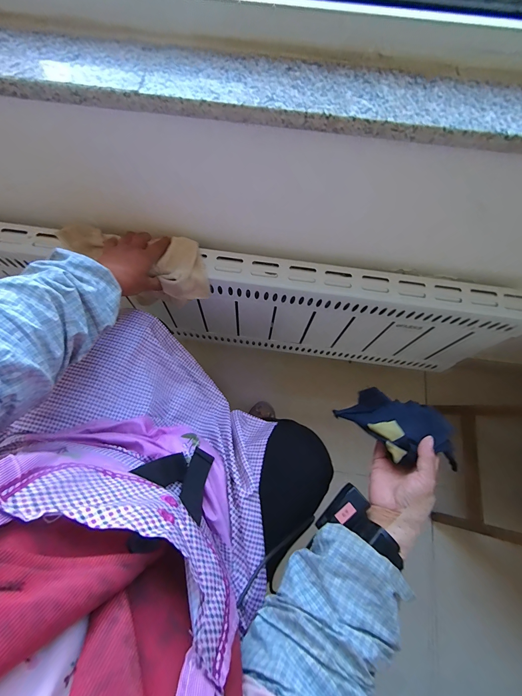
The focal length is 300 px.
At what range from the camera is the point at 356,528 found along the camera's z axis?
365 millimetres

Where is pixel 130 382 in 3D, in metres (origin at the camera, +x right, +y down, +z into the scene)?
(-0.210, 0.055, 0.487)

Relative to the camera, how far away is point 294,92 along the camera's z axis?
1.174 ft

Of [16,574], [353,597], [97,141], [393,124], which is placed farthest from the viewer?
[97,141]

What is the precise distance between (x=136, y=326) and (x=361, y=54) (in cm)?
49.2

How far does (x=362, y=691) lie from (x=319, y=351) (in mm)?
613

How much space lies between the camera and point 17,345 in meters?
0.27

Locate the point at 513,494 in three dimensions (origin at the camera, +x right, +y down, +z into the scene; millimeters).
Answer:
(773, 449, 922)

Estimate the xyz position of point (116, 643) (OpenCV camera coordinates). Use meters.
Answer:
(-0.086, 0.175, 0.178)

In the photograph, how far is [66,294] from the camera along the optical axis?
344 mm

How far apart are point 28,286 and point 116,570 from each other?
0.28 metres

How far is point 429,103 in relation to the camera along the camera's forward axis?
13.95 inches

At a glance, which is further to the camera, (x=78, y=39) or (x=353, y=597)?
(x=78, y=39)

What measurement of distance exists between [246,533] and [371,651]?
173 millimetres

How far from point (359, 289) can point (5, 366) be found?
19.64 inches

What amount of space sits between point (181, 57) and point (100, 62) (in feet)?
0.32

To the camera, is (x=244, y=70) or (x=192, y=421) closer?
(x=244, y=70)

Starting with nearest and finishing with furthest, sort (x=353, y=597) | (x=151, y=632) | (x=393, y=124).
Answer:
(x=151, y=632) < (x=353, y=597) < (x=393, y=124)

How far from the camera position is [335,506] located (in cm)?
37.3

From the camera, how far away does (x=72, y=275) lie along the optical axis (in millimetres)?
360

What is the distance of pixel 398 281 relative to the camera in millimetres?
543

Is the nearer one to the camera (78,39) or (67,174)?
(78,39)

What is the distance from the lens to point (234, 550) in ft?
1.28
